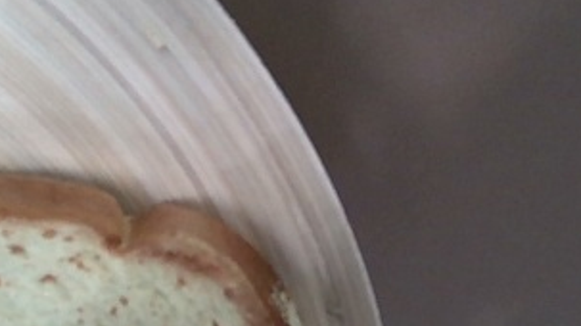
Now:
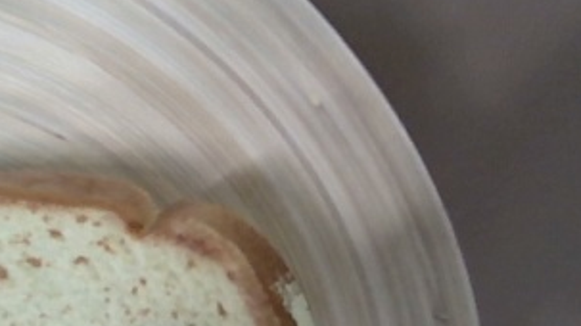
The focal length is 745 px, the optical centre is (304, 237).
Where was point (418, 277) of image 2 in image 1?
[301, 256]
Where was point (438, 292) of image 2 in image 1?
[326, 274]
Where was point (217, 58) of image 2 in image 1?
out of view
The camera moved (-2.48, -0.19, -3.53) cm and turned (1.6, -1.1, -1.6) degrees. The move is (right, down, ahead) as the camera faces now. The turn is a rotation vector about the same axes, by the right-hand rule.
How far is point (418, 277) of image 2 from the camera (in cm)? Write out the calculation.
In image 1: (301, 256)
Lens distortion: small
Corrected for the turn = (301, 256) rotated by (-1.6, 1.1, 1.6) degrees = (314, 277)
Parallax in x = 314 - 418 = -104 px
Pixels from centre = 314 - 304 = 10 px
Depth = (focal length · move right - pixels from centre · move ahead) / parallax = (745 · (-2.48) - 10 · (-3.53)) / (-104) = (-1847.6 - (-35.3)) / (-104) = -1812.3 / (-104) = 17.4 cm
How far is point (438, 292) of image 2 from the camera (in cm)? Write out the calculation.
In image 1: (326, 274)
Lens distortion: small
Corrected for the turn = (326, 274) rotated by (-1.6, 1.1, 1.6) degrees = (339, 296)
Parallax in x = 339 - 438 = -99 px
Pixels from centre = 339 - 304 = 35 px
Depth = (focal length · move right - pixels from centre · move ahead) / parallax = (745 · (-2.48) - 35 · (-3.53)) / (-99) = (-1847.6 - (-123.55)) / (-99) = -1724.05 / (-99) = 17.4 cm
